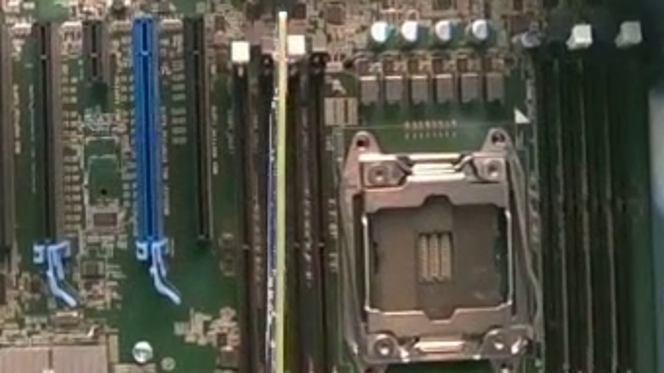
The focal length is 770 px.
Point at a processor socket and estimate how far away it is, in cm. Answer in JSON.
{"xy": [436, 288], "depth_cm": 31.5}
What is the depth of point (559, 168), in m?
0.318
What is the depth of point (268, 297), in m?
0.312
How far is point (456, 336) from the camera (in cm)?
31.2
